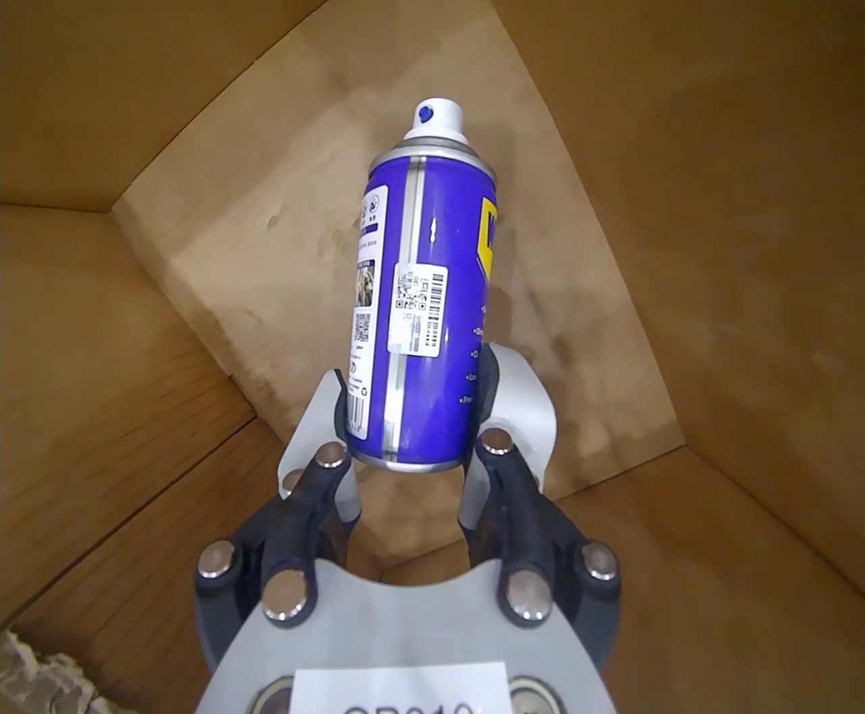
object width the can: 4.2 cm
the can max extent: 11.6 cm
